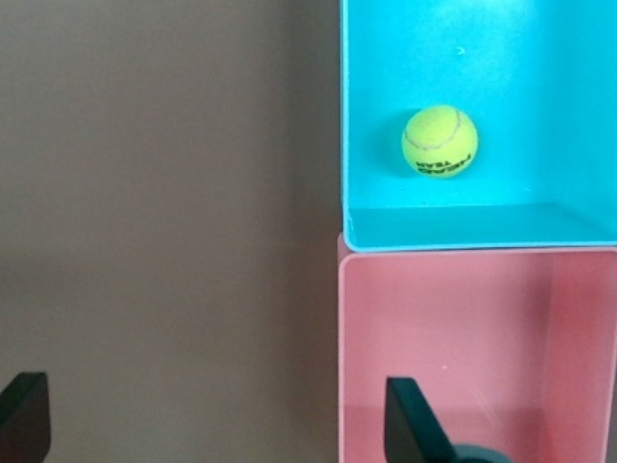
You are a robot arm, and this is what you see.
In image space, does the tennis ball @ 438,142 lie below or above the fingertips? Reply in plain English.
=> The tennis ball @ 438,142 appears above the fingertips in the shot.
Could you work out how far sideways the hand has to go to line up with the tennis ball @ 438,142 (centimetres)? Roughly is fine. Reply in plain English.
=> Lining my fingers up with the tennis ball @ 438,142 takes a sideways move of 17 centimetres right.
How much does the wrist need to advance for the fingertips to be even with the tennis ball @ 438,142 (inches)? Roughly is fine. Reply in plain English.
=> The axial distance from the jaws to the tennis ball @ 438,142 is 13 inches.
